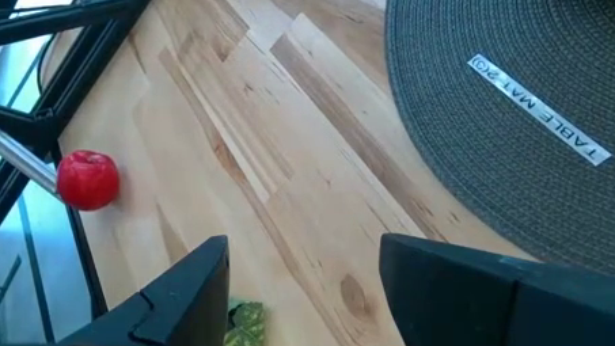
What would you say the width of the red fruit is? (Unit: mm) 62 millimetres.
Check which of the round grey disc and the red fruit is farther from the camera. The red fruit.
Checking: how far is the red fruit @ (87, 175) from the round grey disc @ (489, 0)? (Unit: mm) 394 millimetres.
